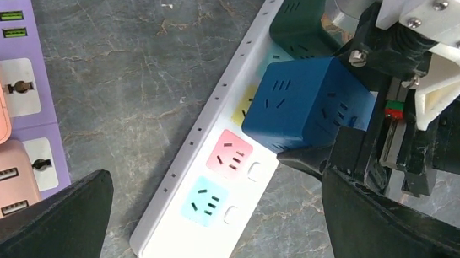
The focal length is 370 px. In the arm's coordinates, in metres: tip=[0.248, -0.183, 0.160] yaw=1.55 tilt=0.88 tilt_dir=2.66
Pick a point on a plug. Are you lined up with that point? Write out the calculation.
Plug: pixel (2, 166)
Spot straight below the gripper: (124, 137)
Gap right in the image ≈ -0.080 m
Gap up in the image ≈ -0.001 m
Image right, in the arm's axes = (cos(yaw), sin(yaw)) = (cos(1.55), sin(1.55)) = (0.021, 1.000)
Image up, in the arm's axes = (-sin(yaw), cos(yaw)) = (-1.000, 0.021)
Move = gap right × image right + gap up × image up = -0.080 × (0.021, 1.000) + (-0.001) × (-1.000, 0.021) = (-0.001, -0.080) m
Goal = tip + move = (0.248, -0.183) + (-0.001, -0.080) = (0.247, -0.263) m
Length of the move = √((-0.001)² + (-0.080)²) = 0.080 m
Lined up (within 0.02 m)? 0.080 ≥ 0.02, so no
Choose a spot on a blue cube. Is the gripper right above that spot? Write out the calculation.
Blue cube: pixel (312, 99)
Spot straight below the gripper: (124, 137)
Gap right in the image ≈ 0.087 m
Gap up in the image ≈ 0.030 m
Image right, in the arm's axes = (cos(yaw), sin(yaw)) = (cos(1.55), sin(1.55)) = (0.021, 1.000)
Image up, in the arm's axes = (-sin(yaw), cos(yaw)) = (-1.000, 0.021)
Move = gap right × image right + gap up × image up = 0.087 × (0.021, 1.000) + 0.030 × (-1.000, 0.021) = (-0.028, 0.088) m
Goal = tip + move = (0.248, -0.183) + (-0.028, 0.088) = (0.220, -0.095) m
Length of the move = √((-0.028)² + 0.088²) = 0.092 m
Lined up (within 0.02 m)? 0.092 ≥ 0.02, so no
